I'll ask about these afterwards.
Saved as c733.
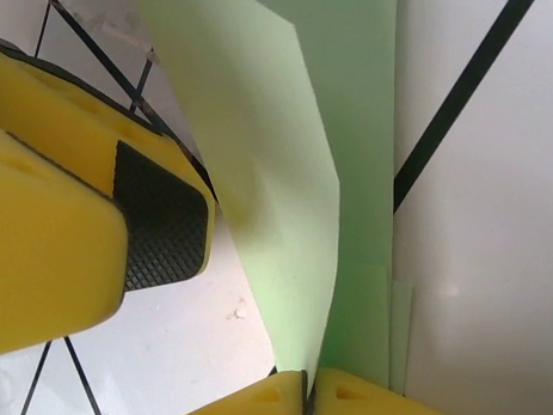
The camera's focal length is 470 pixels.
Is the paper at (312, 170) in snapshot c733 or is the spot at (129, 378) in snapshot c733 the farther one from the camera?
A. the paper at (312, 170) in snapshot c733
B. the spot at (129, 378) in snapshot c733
B. the spot at (129, 378) in snapshot c733
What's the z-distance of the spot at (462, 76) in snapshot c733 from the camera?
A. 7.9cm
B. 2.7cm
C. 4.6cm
A. 7.9cm
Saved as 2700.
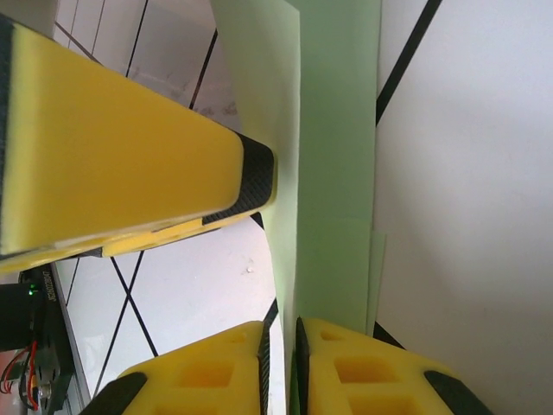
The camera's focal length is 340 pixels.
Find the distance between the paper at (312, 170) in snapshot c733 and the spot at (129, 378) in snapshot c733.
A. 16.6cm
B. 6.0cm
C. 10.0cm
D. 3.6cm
C. 10.0cm
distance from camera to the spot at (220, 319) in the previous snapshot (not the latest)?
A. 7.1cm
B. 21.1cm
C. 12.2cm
C. 12.2cm
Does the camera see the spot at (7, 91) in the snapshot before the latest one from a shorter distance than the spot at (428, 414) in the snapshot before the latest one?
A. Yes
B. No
B. No
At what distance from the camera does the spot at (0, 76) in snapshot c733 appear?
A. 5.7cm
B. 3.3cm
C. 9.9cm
C. 9.9cm
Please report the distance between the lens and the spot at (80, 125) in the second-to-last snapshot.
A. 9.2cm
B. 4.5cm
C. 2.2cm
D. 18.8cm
A. 9.2cm
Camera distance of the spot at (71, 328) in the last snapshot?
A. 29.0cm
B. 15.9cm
A. 29.0cm
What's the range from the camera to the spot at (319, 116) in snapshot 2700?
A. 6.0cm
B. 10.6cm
B. 10.6cm
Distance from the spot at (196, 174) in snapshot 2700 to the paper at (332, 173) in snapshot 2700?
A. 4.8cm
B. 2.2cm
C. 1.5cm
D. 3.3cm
A. 4.8cm
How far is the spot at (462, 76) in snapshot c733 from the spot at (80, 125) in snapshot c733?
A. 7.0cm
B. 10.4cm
A. 7.0cm
